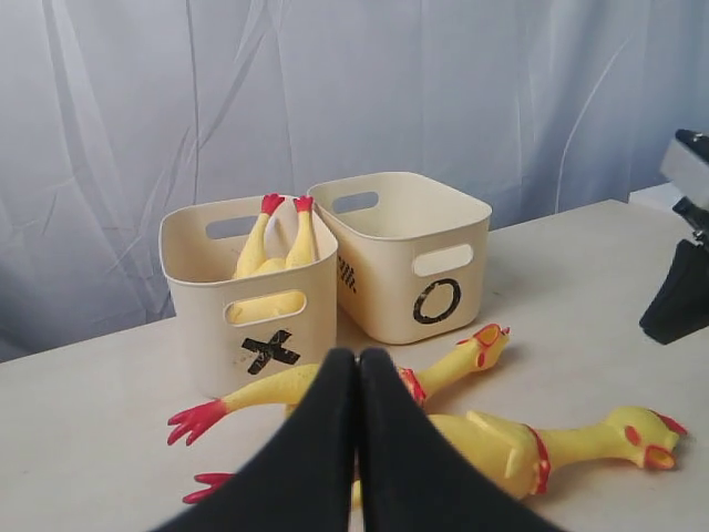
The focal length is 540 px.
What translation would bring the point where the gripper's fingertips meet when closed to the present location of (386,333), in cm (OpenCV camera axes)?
(3.7, 7.6, 51.9)

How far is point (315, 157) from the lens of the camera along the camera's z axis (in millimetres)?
903

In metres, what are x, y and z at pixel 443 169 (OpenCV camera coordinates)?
(0.171, -0.137, 1.033)

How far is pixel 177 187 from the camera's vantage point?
2.696ft

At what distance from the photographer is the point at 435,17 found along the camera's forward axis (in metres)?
0.901

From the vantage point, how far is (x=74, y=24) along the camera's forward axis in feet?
2.274

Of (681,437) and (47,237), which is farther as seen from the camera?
(47,237)

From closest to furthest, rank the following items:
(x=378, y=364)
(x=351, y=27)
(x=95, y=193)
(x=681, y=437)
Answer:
(x=378, y=364), (x=681, y=437), (x=95, y=193), (x=351, y=27)

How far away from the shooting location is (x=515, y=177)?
1.108 m

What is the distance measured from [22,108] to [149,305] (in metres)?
0.338

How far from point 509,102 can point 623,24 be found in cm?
26.5

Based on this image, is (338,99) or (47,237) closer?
(47,237)

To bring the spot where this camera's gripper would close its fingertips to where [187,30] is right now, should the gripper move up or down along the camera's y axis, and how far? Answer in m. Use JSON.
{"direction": "up", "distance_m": 0.317}

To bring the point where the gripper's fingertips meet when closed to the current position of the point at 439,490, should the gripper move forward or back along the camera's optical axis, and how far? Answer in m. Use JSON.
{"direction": "back", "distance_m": 0.052}

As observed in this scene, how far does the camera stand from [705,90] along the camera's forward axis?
3.988 ft

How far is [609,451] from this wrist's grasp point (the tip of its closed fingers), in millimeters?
418

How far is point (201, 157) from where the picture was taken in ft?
2.687

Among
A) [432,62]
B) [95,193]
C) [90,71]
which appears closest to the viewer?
[90,71]

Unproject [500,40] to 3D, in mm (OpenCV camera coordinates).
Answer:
(259, -353, 967)

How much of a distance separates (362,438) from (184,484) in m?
0.438

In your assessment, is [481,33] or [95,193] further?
[481,33]

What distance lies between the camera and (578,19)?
3.294 feet

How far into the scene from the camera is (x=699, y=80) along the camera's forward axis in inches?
47.25

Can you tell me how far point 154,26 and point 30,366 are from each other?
45.2cm

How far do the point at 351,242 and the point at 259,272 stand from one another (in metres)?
0.108

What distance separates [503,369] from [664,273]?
0.353 meters

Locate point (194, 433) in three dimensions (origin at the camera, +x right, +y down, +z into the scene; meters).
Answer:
(-0.114, 0.139, 0.395)
